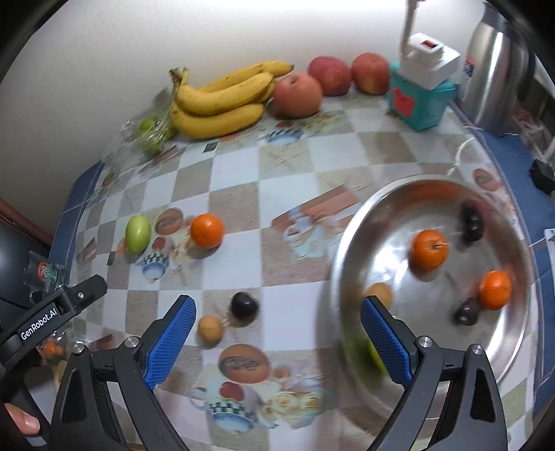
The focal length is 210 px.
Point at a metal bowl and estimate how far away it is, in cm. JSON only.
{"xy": [374, 245], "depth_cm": 18.3}
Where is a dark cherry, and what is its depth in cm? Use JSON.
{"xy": [243, 304], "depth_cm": 18.0}
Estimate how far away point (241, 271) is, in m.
0.212
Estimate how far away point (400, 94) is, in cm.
20.6
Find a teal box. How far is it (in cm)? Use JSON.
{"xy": [420, 107], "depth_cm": 19.2}
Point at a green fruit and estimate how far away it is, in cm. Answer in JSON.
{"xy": [137, 230], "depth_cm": 23.5}
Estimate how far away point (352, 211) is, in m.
0.208
